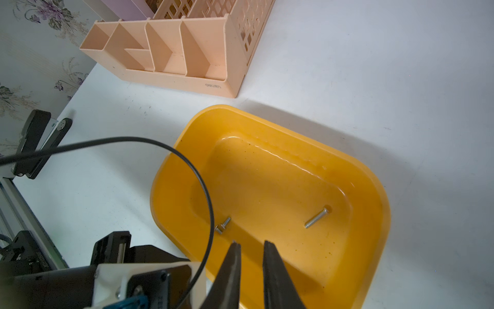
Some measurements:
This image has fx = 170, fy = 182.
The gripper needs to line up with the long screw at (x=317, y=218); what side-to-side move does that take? right 8.4 cm
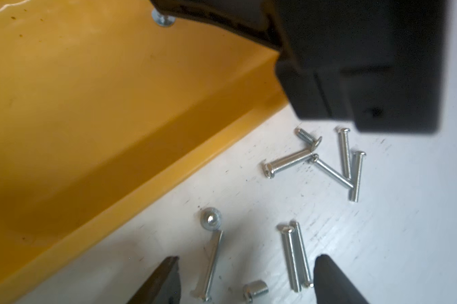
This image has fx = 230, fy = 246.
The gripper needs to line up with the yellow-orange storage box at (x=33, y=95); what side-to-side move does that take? left 12.1 cm
